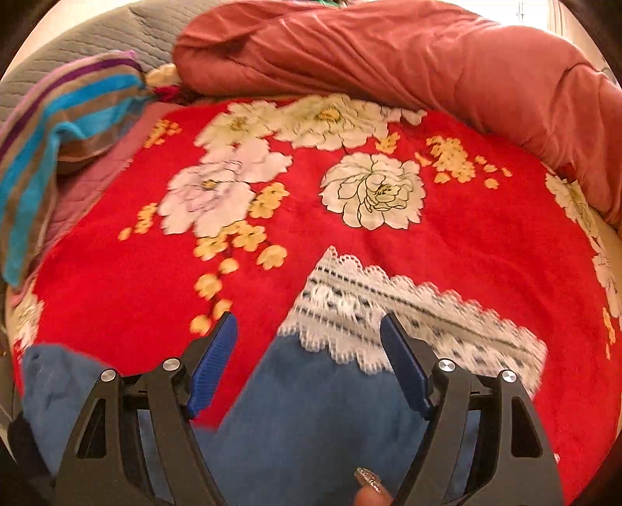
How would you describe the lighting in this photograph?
Bright, with daylight from behind
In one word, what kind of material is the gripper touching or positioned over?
Fabric
Need depth of the rolled salmon quilt located at (389,59) from the camera. [cm] Leave out the unit.
25.9
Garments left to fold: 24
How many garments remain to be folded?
24 garments
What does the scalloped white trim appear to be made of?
The scalloped white trim appears to be made of lace.
